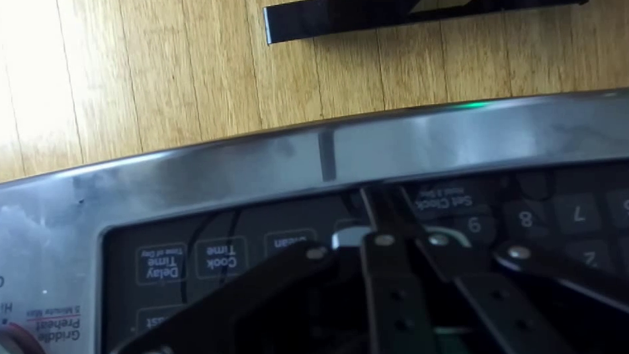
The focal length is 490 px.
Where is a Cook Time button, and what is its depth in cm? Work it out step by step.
Position in the image: (221, 253)
Edge pixels: (196, 260), (246, 254)
Span in pixels = √((246 − 196)² + (260 − 254)²) = 50 px
True span ≈ 1.9 cm
Distance from the camera = focal length × true span / span in pixels = 490 × 1.9 / 50 = 18.6 cm
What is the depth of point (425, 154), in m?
0.184
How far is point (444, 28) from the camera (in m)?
1.047
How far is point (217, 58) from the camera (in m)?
1.069
